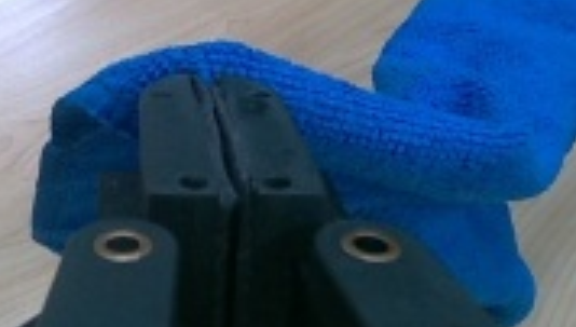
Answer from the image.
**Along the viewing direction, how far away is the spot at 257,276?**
about 3.2in

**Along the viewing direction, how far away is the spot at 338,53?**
about 17.7in

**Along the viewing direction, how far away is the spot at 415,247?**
about 3.0in

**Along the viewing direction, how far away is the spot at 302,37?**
about 17.9in

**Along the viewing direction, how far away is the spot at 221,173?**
about 3.4in

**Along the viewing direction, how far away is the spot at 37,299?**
about 10.9in

